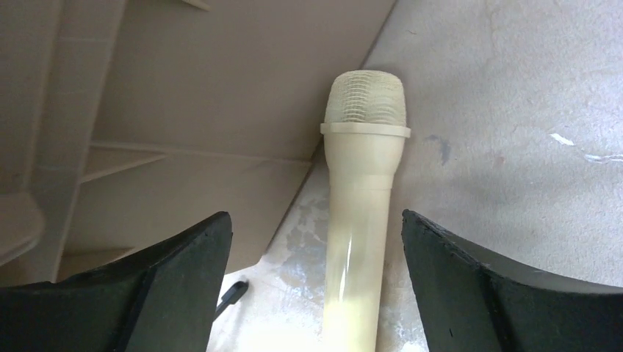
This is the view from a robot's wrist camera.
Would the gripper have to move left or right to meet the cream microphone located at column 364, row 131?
right
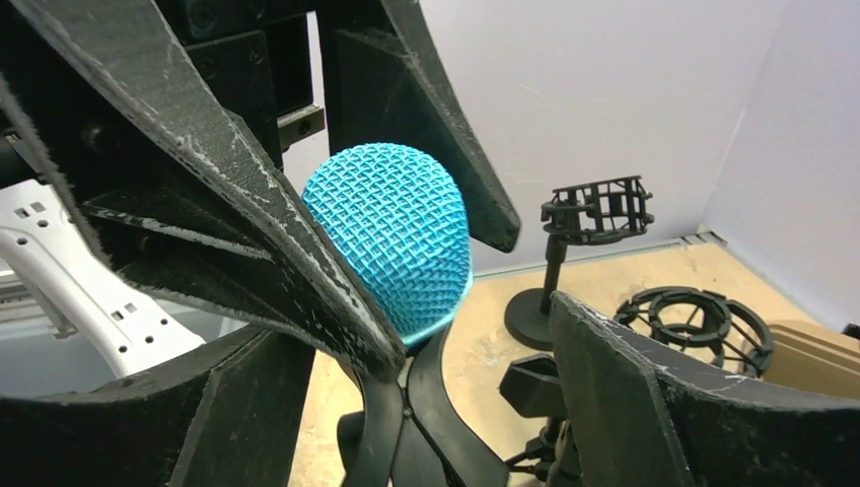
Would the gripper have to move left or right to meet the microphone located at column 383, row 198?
left
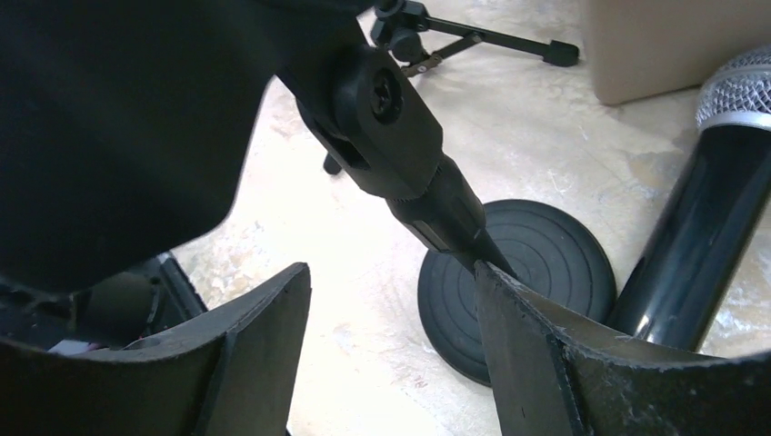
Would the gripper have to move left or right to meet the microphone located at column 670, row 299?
right
